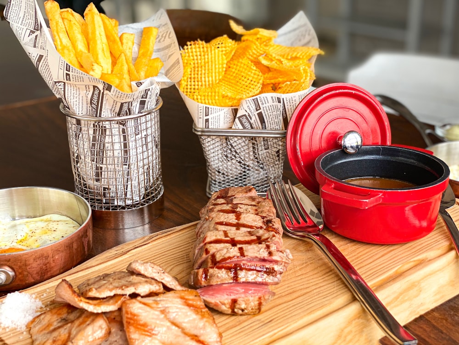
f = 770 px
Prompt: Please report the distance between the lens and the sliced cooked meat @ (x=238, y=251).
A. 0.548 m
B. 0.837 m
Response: A. 0.548 m

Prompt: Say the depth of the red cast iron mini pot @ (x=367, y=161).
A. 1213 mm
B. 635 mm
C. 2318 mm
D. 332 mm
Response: B. 635 mm

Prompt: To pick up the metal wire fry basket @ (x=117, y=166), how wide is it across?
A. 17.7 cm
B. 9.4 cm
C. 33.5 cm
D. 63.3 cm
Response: B. 9.4 cm

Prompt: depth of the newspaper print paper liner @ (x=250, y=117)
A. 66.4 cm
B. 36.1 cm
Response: A. 66.4 cm

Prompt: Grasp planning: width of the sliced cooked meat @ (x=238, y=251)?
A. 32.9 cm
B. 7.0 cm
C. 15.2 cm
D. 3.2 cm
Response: B. 7.0 cm

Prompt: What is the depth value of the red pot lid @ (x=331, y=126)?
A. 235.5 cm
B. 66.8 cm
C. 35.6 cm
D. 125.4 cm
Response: B. 66.8 cm

